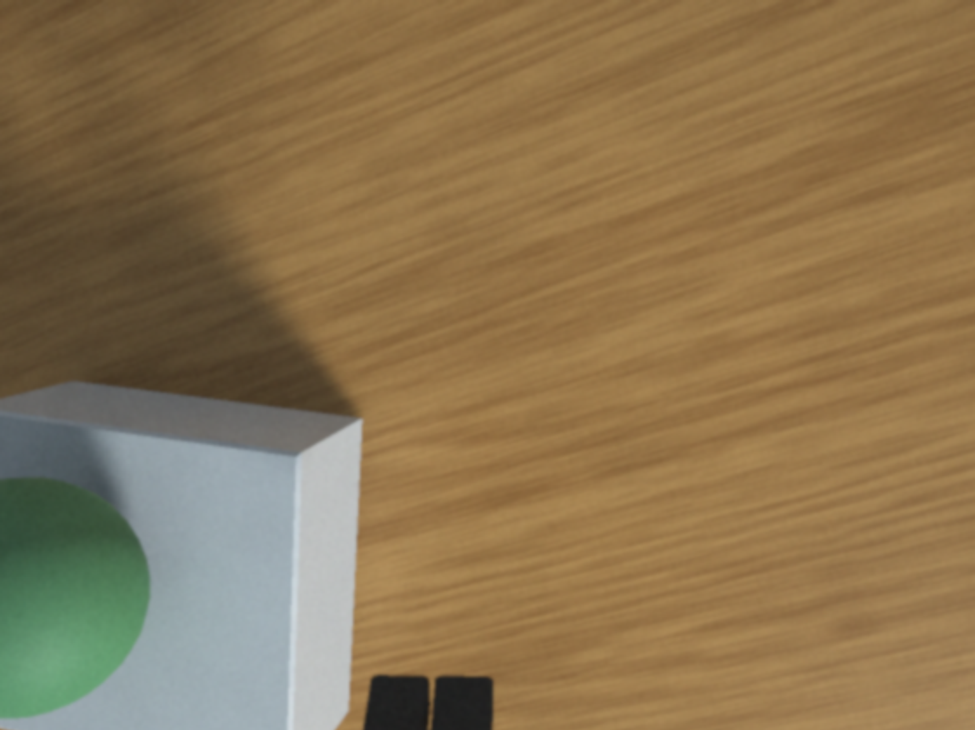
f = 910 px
Does the ball appear on the right-hand side relative to the gripper? Answer yes or no.

No.

How far is pixel (91,456) beyond where the jaws currently end, along the gripper axis?

About 1.9 inches.

Measure the gap from the fingertips to the box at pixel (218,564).

About 2.2 inches.

Is pixel (574,617) less than 1 inch from where the fingers end? Answer yes or no.

No.

Within 1.2 inches, is the end effector aimed at pixel (91,456)? Answer yes or no.

No.

